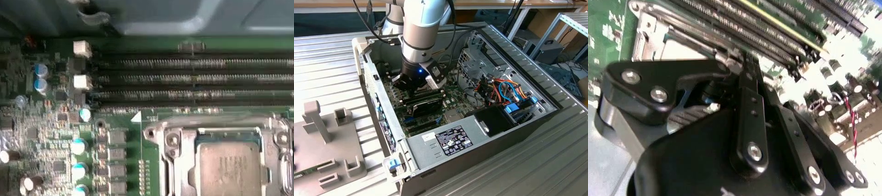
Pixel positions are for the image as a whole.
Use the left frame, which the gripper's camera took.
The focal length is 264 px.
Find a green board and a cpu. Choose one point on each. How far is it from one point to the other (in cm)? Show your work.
Green board: at (55, 160), depth: about 16.8 cm
Cpu: at (230, 174), depth: about 16.3 cm
Difference across the image: about 11.1 cm
Depth difference = 16.8 - 16.3 = 0.5 cm
Distance = sqrt(difference across the image^2 + depth difference^2) = sqrt(11.1^2 + 0.5^2) = 11.1 cm
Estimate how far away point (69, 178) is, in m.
0.167
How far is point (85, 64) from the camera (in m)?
0.155
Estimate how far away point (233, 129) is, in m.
0.169
